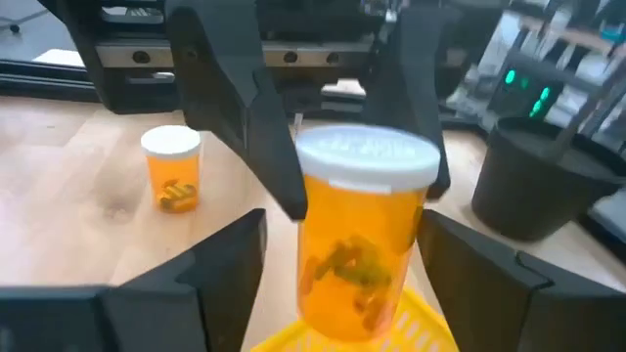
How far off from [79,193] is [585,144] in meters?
0.50

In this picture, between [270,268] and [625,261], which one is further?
[625,261]

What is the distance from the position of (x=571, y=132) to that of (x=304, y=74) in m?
0.29

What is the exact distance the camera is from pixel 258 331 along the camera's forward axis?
0.21 m

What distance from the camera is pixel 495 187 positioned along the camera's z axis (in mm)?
322

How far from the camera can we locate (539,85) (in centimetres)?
281.3

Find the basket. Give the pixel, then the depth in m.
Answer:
[411,328], 0.188 m

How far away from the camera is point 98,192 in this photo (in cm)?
29.0

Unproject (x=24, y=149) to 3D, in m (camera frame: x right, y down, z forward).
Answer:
(-0.293, -0.027, 0.322)

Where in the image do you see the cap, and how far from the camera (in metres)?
(368, 158), 0.091 metres

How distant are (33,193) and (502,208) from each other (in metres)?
0.44

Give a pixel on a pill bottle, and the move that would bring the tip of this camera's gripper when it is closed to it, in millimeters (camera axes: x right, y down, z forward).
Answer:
(361, 245), offset (4, 3, -13)

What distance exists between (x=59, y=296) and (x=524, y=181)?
34.0cm

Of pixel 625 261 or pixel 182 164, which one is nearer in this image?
pixel 182 164

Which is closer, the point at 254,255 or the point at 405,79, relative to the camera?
the point at 254,255

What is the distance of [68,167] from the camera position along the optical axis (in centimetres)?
31.0

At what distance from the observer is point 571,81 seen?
2.71m

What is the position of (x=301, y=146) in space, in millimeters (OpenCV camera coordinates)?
(-3, -9, 100)

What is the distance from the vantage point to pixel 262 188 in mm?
334

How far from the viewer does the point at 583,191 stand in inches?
10.61
